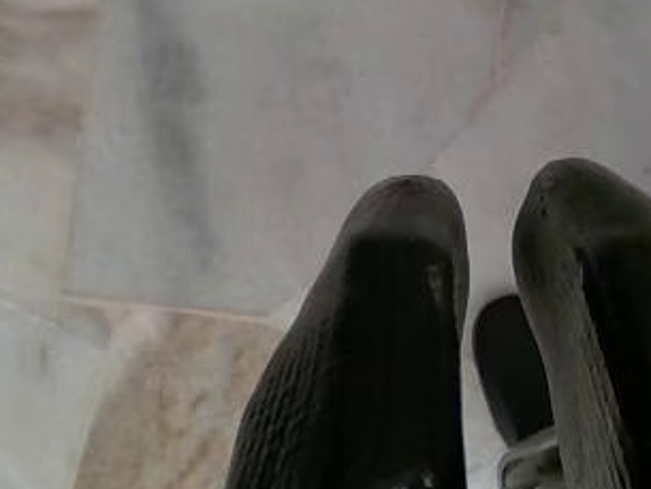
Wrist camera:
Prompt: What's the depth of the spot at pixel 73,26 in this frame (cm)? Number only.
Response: 76.3

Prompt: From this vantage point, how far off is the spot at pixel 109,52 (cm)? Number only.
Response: 75.5

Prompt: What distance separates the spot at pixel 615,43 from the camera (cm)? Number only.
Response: 66.7

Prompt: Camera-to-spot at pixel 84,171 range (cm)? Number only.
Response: 76.0

